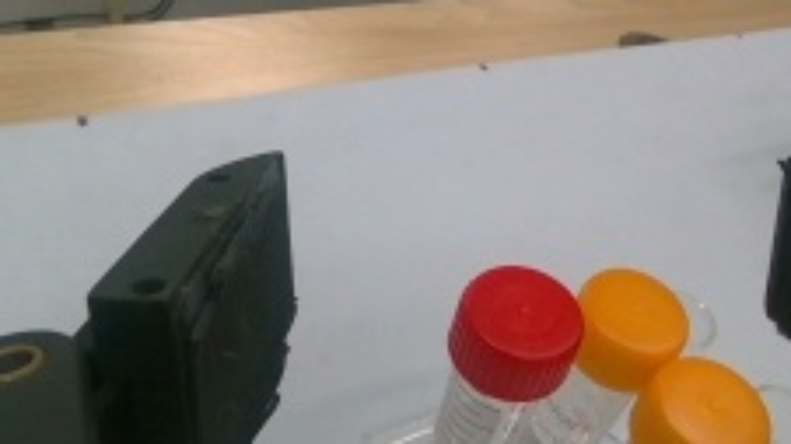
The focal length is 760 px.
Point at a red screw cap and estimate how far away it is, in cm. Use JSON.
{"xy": [519, 319], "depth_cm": 12.1}
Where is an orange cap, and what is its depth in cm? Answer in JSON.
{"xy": [698, 414], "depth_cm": 12.1}
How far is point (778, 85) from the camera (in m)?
0.463
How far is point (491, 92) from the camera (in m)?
0.395
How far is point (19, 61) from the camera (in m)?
0.372
